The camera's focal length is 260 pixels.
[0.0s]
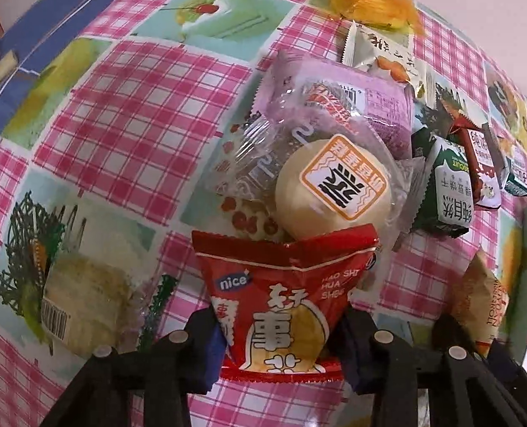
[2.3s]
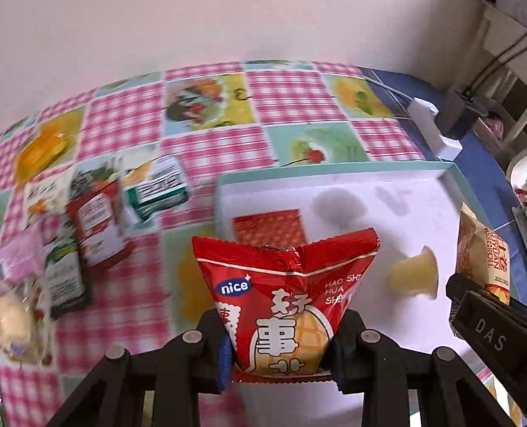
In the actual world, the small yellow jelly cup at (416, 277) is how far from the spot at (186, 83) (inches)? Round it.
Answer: 15
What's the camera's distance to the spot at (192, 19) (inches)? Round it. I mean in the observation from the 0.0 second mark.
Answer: 7
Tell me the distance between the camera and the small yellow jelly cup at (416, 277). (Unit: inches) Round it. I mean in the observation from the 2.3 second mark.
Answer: 7
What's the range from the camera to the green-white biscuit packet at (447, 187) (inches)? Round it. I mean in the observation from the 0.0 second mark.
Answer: 5
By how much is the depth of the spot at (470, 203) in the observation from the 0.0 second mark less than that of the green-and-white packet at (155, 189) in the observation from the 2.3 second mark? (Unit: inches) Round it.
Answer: 3
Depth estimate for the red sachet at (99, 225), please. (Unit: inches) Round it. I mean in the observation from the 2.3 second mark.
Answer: 8
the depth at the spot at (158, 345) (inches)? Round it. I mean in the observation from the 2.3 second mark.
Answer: 7
